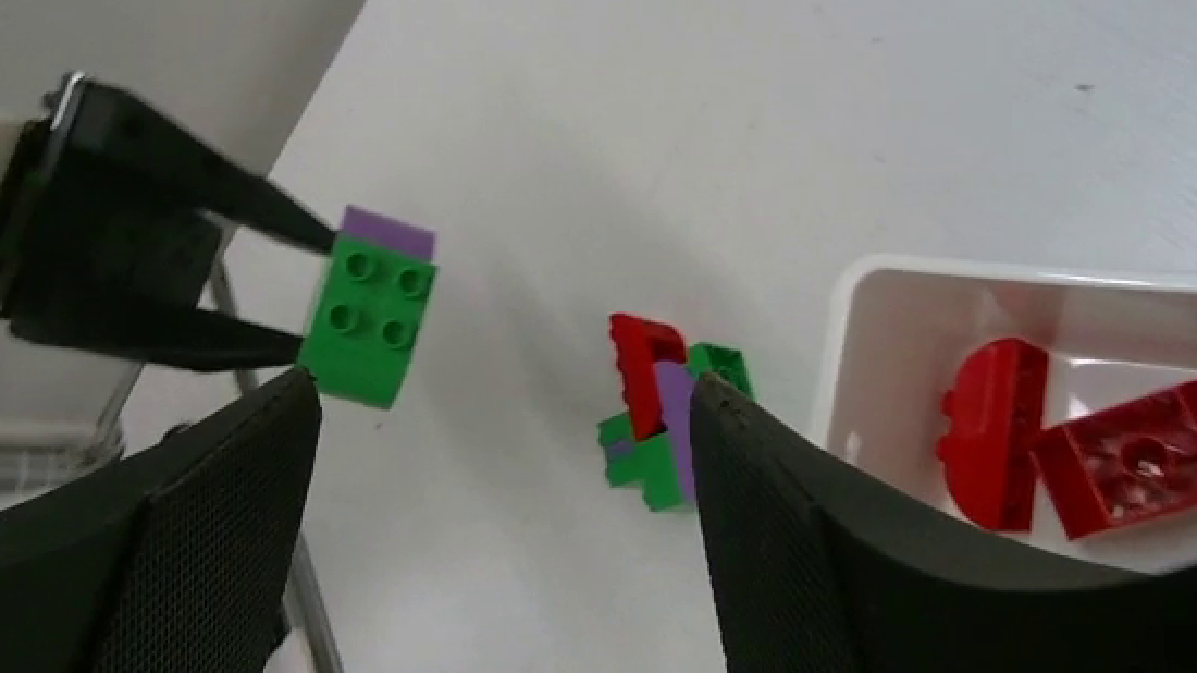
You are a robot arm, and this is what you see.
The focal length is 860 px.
Is the green square brick at (x=375, y=292) too wide relative to a 2 centimetres gripper opening? Yes
To end up at the white tray at (x=1126, y=336), should the green square brick at (x=375, y=292) be nudged left or right? Right
